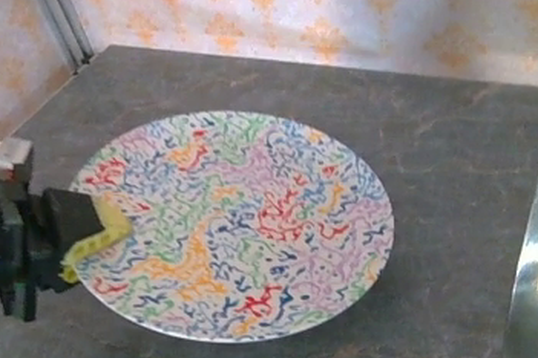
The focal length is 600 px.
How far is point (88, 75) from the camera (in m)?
0.87
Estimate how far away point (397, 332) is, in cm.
43.8
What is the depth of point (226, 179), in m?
0.49
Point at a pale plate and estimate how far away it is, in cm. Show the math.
Pixel: (261, 236)
Opposite edges: (134, 227), (393, 227)
Apparent size = 393 − 134 = 259 px
Real size ≈ 19.0 cm
Depth = focal length × real size ÷ apparent size = 600 × 19.0 ÷ 259 = 44.0 cm
